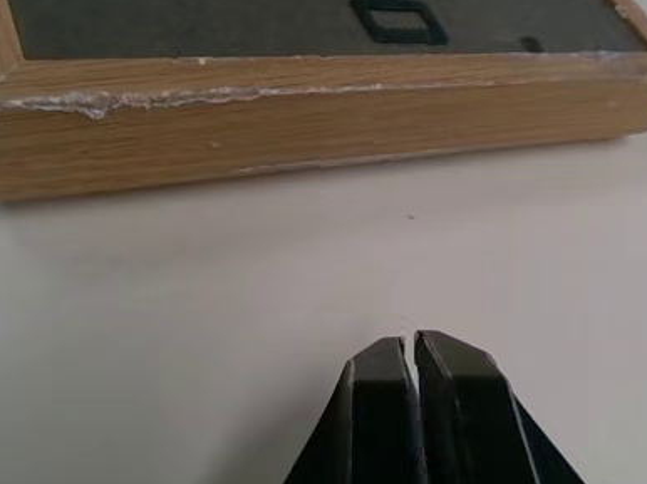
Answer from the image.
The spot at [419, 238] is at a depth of 0.144m.
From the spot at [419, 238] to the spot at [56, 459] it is 0.083m.
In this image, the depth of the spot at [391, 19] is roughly 0.150m.
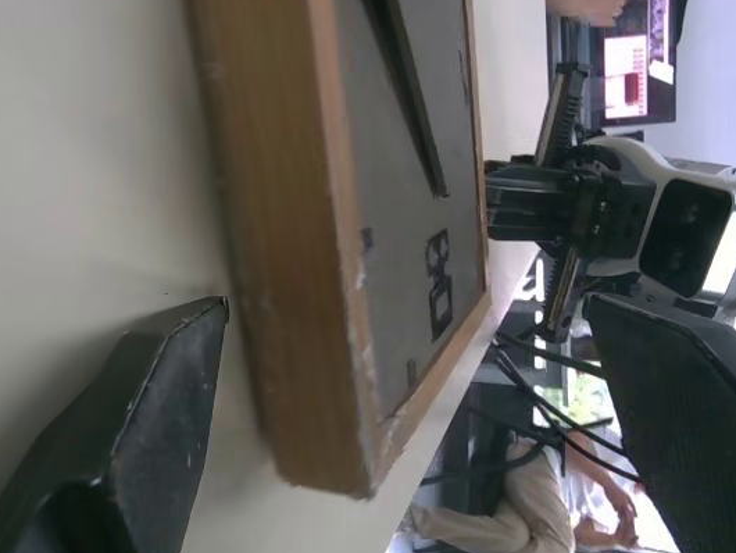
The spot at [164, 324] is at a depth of 0.074m.
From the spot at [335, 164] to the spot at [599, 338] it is 0.056m.
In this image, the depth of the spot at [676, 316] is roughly 0.080m.
